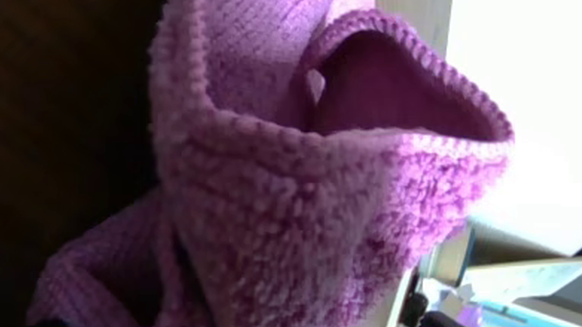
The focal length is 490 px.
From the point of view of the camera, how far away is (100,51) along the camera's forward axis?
85 millimetres

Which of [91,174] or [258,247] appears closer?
[258,247]

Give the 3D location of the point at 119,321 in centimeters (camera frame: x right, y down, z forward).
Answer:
(-3.0, 2.8, 8.1)

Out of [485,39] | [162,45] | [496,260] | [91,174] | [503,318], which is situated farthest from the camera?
[503,318]

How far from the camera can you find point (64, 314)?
0.270 feet

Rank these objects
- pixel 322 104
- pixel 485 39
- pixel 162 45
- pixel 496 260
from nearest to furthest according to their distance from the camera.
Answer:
pixel 162 45 → pixel 322 104 → pixel 485 39 → pixel 496 260

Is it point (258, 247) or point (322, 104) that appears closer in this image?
point (258, 247)

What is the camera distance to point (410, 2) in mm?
335

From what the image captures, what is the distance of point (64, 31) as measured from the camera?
0.076 m

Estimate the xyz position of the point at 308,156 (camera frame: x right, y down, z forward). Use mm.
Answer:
(2, -1, 65)

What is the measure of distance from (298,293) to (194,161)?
0.087 ft

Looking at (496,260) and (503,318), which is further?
(503,318)

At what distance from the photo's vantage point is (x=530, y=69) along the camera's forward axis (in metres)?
0.708

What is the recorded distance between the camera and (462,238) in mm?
1283

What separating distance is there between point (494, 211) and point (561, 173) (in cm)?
26.7

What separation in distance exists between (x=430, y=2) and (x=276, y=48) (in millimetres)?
360

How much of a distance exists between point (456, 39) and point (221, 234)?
2.229 feet

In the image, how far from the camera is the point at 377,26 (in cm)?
10.0

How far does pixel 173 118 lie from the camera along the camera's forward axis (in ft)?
0.210

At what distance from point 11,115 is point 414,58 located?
74 millimetres

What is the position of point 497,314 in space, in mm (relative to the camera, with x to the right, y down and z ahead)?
(943, 698, 2342)

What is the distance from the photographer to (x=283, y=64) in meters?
0.098

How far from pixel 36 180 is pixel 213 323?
0.128ft
